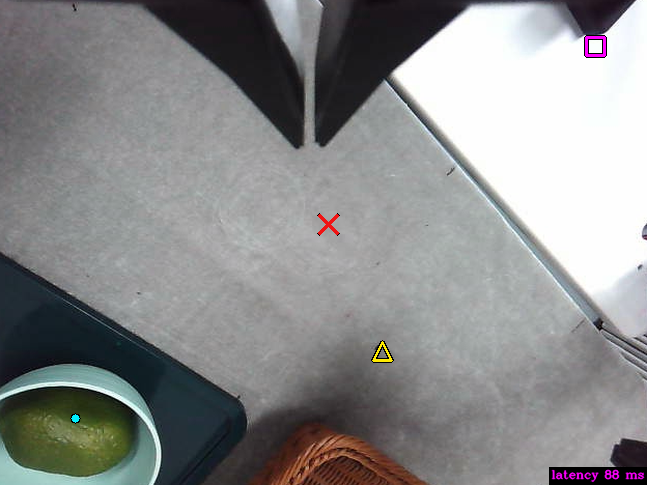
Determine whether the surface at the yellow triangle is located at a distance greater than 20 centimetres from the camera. yes
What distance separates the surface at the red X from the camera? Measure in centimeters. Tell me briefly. About 34.9 centimetres.
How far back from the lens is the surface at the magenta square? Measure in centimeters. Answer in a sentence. Its depth is about 36.6 centimetres.
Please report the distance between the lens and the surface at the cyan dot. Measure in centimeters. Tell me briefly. Depth: 28.7 centimetres.
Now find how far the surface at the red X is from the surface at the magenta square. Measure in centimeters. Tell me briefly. Estimated: 24.9 centimetres.
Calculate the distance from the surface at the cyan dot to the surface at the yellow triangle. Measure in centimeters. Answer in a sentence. I'd say 23.4 centimetres.
